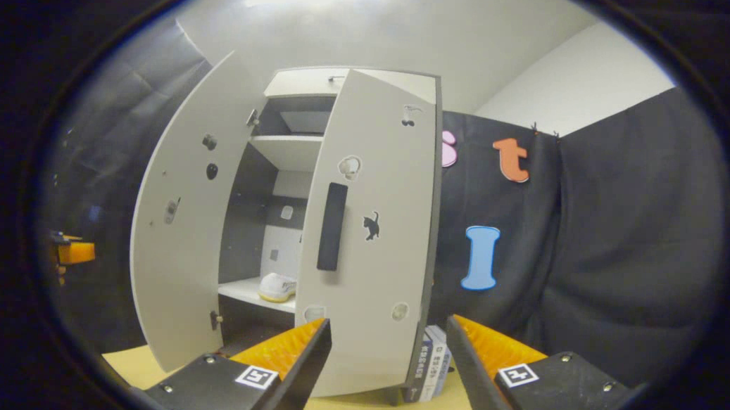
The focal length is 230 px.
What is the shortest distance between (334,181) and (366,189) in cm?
6.3

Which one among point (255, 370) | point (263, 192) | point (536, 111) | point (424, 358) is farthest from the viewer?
point (536, 111)

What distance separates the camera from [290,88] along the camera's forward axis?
22.13 inches

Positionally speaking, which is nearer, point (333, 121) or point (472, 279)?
point (333, 121)

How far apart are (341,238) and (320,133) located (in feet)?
1.940

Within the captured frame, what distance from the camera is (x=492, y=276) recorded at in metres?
0.780

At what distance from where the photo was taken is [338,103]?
40.1 centimetres

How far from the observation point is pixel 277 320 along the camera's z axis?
64.2 centimetres

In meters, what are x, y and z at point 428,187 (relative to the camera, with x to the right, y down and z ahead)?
(0.132, -0.044, 0.457)

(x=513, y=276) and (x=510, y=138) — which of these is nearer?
(x=513, y=276)

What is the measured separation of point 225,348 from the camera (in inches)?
15.57

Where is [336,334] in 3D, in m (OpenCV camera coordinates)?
(-0.057, 0.252, 0.329)

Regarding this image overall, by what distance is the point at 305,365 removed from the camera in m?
0.080

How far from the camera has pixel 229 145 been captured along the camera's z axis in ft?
1.484

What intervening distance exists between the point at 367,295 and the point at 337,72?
69.4 centimetres

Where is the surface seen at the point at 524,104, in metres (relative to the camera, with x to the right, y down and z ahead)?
(1.205, -0.959, 1.279)

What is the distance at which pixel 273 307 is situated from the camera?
1.390 feet

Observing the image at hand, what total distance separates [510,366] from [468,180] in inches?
37.15

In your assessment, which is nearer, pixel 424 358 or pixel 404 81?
pixel 424 358

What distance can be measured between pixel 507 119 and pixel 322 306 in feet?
6.500

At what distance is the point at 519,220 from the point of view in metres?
0.820

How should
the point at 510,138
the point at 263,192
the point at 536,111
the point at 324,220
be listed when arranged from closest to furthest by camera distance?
the point at 324,220 → the point at 263,192 → the point at 510,138 → the point at 536,111

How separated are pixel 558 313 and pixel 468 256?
0.583m
